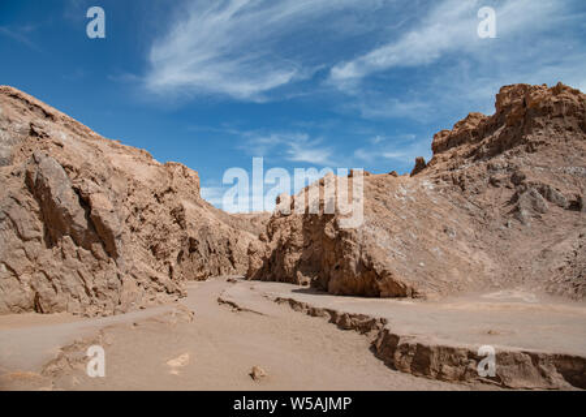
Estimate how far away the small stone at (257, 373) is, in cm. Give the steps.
Endpoints: (248, 373), (266, 373)
Real size ≈ 33.6 cm
Apparent size = 266 - 248 = 18 px
Focal length ≈ 380 px
Distance from the camera = focal length * real size / apparent size = 380 * 33.6 / 18 = 709.3 cm
